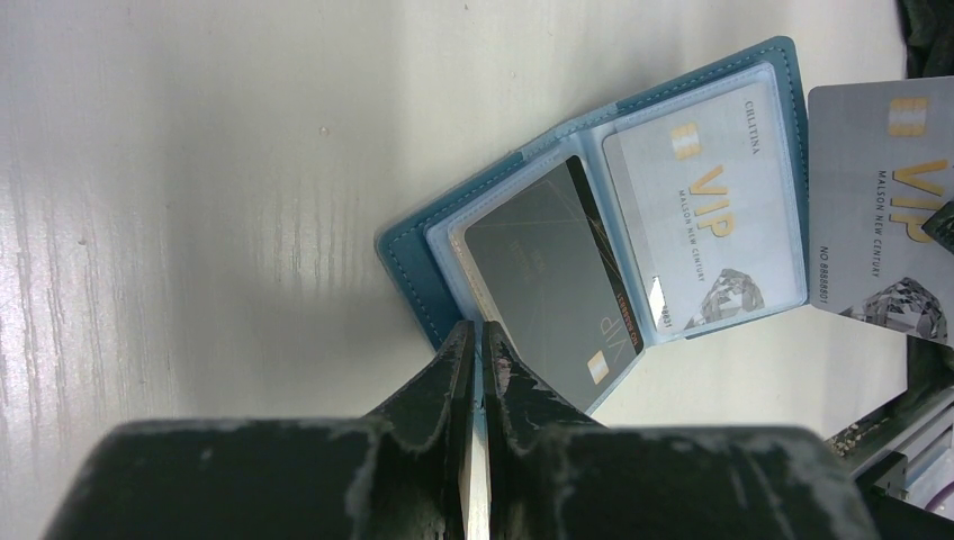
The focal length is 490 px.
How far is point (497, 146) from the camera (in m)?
0.158
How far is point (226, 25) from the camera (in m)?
0.111
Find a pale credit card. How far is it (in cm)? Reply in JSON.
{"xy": [882, 123], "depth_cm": 14.4}
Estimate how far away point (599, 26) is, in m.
0.179
